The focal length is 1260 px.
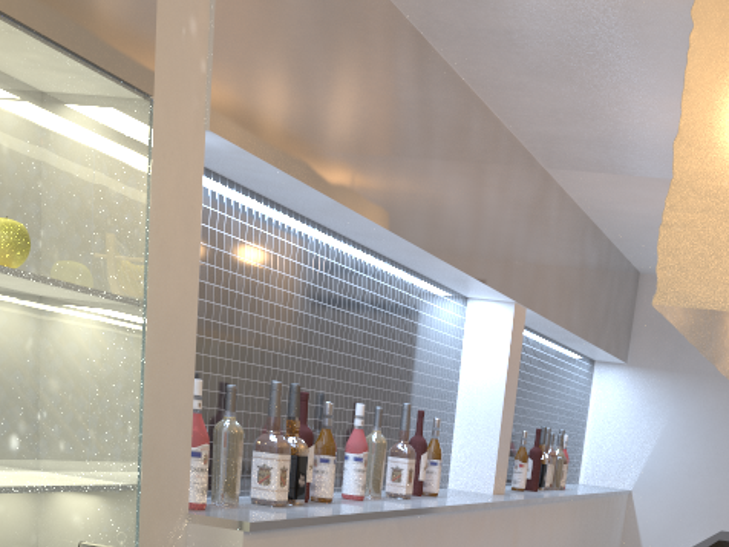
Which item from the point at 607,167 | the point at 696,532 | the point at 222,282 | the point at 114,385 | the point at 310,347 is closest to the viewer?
the point at 114,385

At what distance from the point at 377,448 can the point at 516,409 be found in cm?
154

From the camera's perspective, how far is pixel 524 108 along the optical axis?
301cm

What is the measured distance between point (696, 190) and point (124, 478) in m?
0.77

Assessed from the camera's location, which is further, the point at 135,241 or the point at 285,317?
the point at 285,317

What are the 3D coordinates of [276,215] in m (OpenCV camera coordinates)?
(-0.14, -0.08, 2.36)

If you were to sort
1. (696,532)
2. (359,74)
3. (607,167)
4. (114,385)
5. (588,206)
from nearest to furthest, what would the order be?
(114,385) → (359,74) → (607,167) → (588,206) → (696,532)

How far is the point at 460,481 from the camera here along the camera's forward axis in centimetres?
342

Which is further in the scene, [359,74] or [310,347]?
[310,347]

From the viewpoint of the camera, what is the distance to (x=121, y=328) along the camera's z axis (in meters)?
1.62

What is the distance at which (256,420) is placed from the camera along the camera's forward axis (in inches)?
90.4

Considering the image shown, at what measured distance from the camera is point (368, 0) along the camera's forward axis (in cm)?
235

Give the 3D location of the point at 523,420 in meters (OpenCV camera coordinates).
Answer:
(0.50, 0.43, 4.18)

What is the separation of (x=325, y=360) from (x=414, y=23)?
22.7 inches

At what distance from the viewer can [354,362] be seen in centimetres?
273

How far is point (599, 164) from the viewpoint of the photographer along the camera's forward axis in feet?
11.3

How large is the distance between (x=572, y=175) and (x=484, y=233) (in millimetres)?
607

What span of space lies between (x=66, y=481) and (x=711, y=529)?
398 centimetres

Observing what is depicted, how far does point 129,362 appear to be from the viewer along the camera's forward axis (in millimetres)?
1631

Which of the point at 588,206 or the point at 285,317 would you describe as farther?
the point at 588,206

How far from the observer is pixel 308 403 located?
251 cm

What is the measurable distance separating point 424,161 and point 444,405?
851 millimetres

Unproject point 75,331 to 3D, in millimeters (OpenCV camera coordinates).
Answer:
(-317, 67, 1526)
